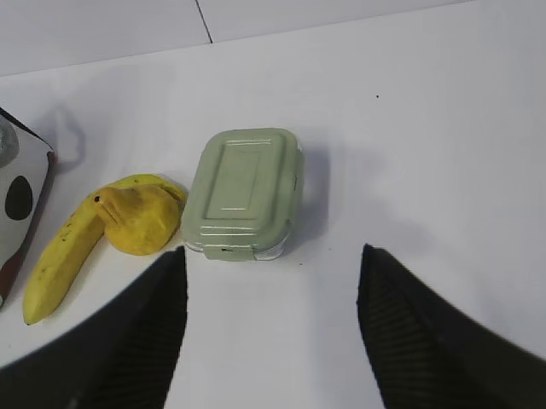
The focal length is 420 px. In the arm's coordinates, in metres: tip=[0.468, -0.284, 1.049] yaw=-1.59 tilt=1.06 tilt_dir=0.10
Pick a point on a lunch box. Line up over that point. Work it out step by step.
Lunch box: pixel (242, 192)
Where the gripper would land: (333, 407)
Error right in the picture ~ -0.061 m
Error up in the picture ~ 0.174 m
Picture right, in the arm's axes = (cos(yaw), sin(yaw)) = (cos(-1.59), sin(-1.59)) = (-0.019, -1.000)
Picture up, in the arm's axes = (-sin(yaw), cos(yaw)) = (1.000, -0.019)
Move = error right * picture right + error up * picture up = -0.061 * (-0.019, -1.000) + 0.174 * (1.000, -0.019) = (0.175, 0.058) m
New position = tip + move = (0.468, -0.284) + (0.175, 0.058) = (0.643, -0.226) m
Distance to move = sqrt(0.175**2 + 0.058**2) = 0.184 m
Already lined up (within 0.02 m)? 0.184 >= 0.02, so no
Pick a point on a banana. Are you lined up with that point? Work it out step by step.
Banana: pixel (64, 255)
Where the gripper would land: (333, 407)
Error right in the picture ~ -0.253 m
Error up in the picture ~ 0.146 m
Picture right, in the arm's axes = (cos(yaw), sin(yaw)) = (cos(-1.59), sin(-1.59)) = (-0.019, -1.000)
Picture up, in the arm's axes = (-sin(yaw), cos(yaw)) = (1.000, -0.019)
Move = error right * picture right + error up * picture up = -0.253 * (-0.019, -1.000) + 0.146 * (1.000, -0.019) = (0.151, 0.250) m
New position = tip + move = (0.468, -0.284) + (0.151, 0.250) = (0.619, -0.034) m
Distance to move = sqrt(0.151**2 + 0.250**2) = 0.292 m
Lined up (within 0.02 m)? 0.292 >= 0.02, so no
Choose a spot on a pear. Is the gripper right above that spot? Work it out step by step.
Pear: pixel (140, 219)
Where the gripper would land: (333, 407)
Error right in the picture ~ -0.164 m
Error up in the picture ~ 0.163 m
Picture right, in the arm's axes = (cos(yaw), sin(yaw)) = (cos(-1.59), sin(-1.59)) = (-0.019, -1.000)
Picture up, in the arm's axes = (-sin(yaw), cos(yaw)) = (1.000, -0.019)
Move = error right * picture right + error up * picture up = -0.164 * (-0.019, -1.000) + 0.163 * (1.000, -0.019) = (0.166, 0.161) m
New position = tip + move = (0.468, -0.284) + (0.166, 0.161) = (0.634, -0.123) m
Distance to move = sqrt(0.166**2 + 0.161**2) = 0.231 m
Lined up (within 0.02 m)? 0.231 >= 0.02, so no
